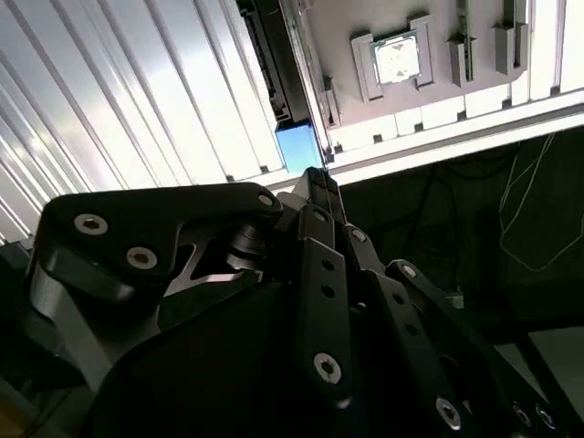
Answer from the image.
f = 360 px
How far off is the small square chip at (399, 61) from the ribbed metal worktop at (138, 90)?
9.5 in

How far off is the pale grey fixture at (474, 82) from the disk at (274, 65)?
8.7 in

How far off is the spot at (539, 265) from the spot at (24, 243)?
66.6 in

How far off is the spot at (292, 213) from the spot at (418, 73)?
9.3 in

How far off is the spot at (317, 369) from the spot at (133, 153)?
14.7 in

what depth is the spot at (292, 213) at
5.1 in

